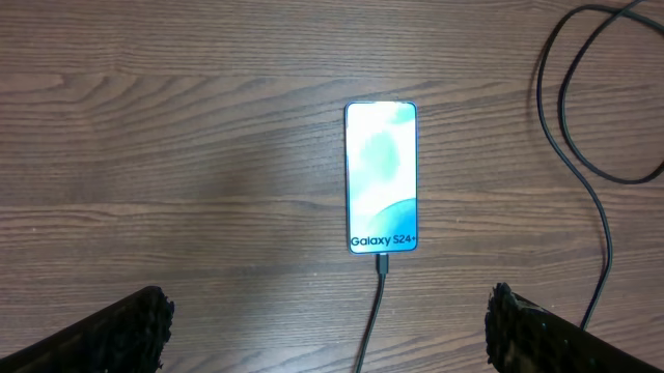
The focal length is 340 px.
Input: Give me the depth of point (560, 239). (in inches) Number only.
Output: 15.5
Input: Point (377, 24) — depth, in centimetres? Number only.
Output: 34.9
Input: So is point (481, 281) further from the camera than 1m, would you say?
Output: No
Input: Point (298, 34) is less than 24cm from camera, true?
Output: No
